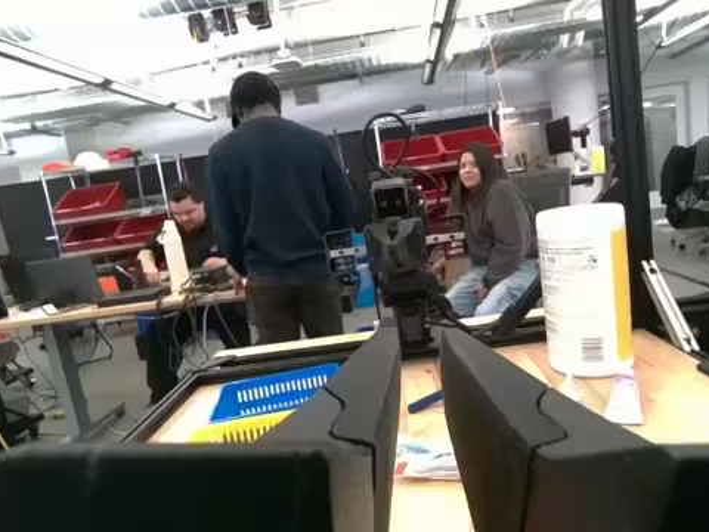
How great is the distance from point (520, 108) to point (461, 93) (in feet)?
1.904

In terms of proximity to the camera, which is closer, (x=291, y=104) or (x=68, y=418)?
(x=68, y=418)

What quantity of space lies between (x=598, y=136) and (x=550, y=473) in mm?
4753

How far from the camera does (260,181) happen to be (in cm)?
152.5

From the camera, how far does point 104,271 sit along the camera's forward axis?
252.1cm

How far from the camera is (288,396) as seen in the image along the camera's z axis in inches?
24.59

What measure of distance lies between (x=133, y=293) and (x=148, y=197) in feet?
5.914

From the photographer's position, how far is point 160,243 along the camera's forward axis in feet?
8.400

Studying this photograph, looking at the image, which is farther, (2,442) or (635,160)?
(2,442)

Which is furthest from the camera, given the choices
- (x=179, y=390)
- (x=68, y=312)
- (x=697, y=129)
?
(x=697, y=129)

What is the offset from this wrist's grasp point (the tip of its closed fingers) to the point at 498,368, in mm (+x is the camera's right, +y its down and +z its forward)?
(9, -2, -28)

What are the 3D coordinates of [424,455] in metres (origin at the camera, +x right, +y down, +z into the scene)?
(0.072, 0.194, 0.483)

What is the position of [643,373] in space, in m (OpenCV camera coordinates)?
(0.363, 0.135, 0.578)

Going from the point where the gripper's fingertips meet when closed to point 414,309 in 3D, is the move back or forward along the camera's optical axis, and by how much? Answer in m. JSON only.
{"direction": "forward", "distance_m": 0.649}

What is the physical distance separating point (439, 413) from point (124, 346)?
3.865 meters

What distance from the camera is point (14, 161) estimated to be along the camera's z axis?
4.730 meters

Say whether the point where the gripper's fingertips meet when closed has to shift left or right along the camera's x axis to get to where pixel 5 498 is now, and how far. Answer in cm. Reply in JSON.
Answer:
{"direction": "left", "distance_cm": 4.2}

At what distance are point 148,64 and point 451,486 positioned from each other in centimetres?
471.2

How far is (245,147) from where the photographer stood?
1.527 metres

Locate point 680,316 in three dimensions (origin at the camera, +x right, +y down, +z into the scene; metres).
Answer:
(0.458, 0.072, 0.645)

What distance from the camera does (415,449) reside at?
0.497 m

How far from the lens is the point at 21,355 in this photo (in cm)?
317.2

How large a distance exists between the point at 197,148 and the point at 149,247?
2569 millimetres

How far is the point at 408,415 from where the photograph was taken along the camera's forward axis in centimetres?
57.7

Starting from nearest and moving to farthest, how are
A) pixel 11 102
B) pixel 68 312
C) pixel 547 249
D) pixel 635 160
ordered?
1. pixel 547 249
2. pixel 635 160
3. pixel 68 312
4. pixel 11 102

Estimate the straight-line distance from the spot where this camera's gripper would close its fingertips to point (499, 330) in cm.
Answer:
67.9

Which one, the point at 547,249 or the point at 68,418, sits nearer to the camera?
the point at 547,249
